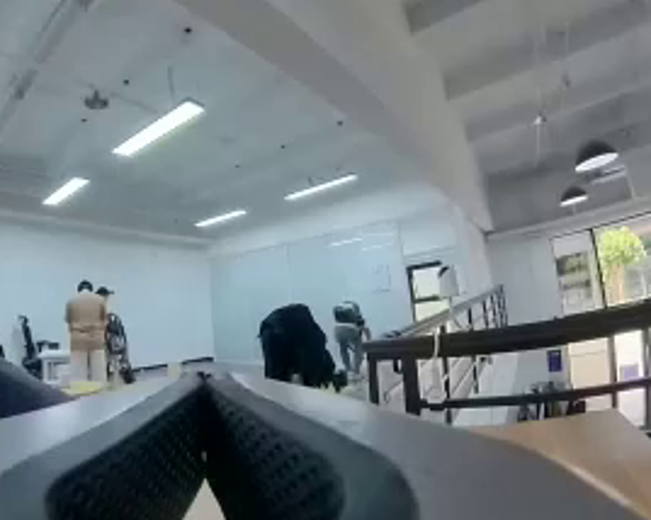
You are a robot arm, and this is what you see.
[request] Estimate the distance from the camera to the surface at 312,363. [meters] Digits only.
[reply] 2.73
[request] Is the surface at 93,348 nearer than 1m to the camera or not?
[reply] nope
[request] Quick one: depth of the surface at 88,360 (meters)? Digits only.
[reply] 2.96
[request] I'd like the distance from the camera to the surface at 95,365. [meters] Digits only.
[reply] 2.99
[request] I need the actual distance from the surface at 312,363 to the surface at 93,348, not the on-screen one. [meters] Digits only.
[reply] 2.03
[request] I'm wondering how far the surface at 95,365 is from the surface at 88,360. [meters] Digits only.
[reply] 0.08
